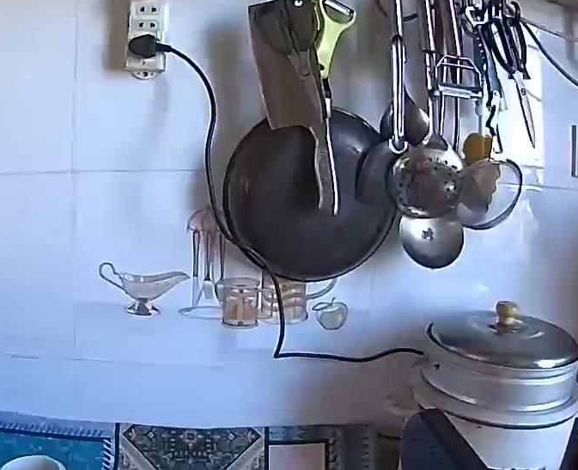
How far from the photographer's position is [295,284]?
31.18 inches

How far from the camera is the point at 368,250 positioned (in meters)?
0.751

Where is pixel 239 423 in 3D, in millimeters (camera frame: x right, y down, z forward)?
(-74, 302, 814)

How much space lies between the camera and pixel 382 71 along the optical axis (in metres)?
0.754

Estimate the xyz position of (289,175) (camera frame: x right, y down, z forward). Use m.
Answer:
(0.002, -0.077, 0.686)

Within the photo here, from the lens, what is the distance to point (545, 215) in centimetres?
82.2

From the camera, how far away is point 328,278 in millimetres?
762

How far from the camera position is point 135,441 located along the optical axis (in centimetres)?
78.3

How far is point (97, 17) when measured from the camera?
708 millimetres

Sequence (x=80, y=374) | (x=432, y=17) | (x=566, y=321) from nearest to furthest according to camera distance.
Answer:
(x=432, y=17)
(x=80, y=374)
(x=566, y=321)

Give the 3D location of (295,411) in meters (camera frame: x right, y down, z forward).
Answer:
(0.017, 0.281, 0.821)

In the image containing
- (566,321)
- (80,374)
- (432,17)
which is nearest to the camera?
(432,17)

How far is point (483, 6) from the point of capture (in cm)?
68.0

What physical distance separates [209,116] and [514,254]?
53.5 centimetres

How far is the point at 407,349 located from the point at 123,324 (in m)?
0.452

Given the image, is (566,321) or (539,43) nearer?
(539,43)

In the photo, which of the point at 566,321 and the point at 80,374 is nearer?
the point at 80,374

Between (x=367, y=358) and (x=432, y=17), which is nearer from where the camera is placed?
(x=432, y=17)

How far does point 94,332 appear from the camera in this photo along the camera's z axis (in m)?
0.771

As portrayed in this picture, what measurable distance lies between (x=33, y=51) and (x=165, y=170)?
0.280 metres

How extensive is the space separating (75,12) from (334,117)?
41.5cm

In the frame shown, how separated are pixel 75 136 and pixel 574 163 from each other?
2.677 ft

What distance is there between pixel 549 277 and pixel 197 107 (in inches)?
25.27
